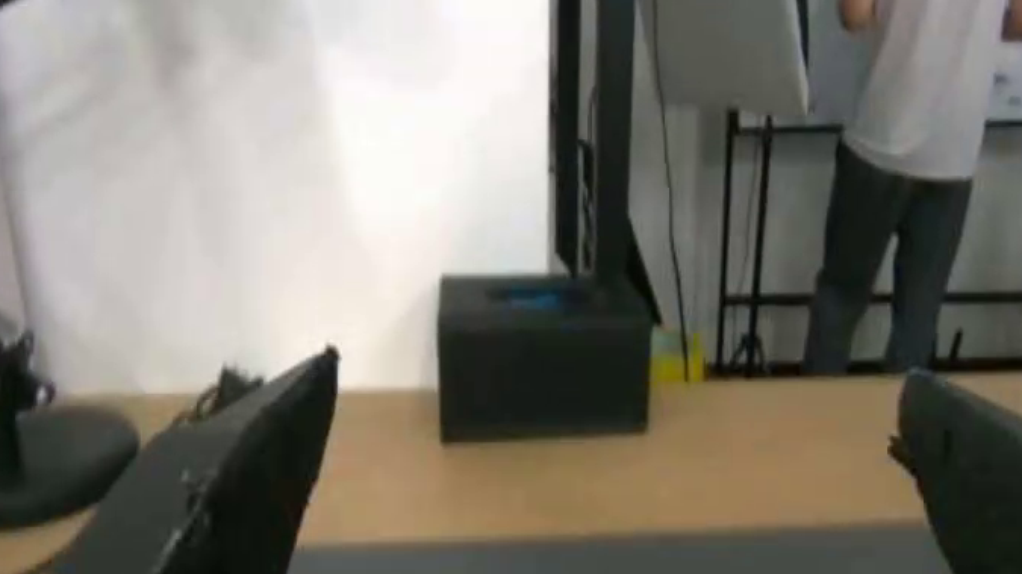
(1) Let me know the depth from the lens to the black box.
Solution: 68.0 centimeters
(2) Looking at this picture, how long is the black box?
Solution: 19.4 centimeters
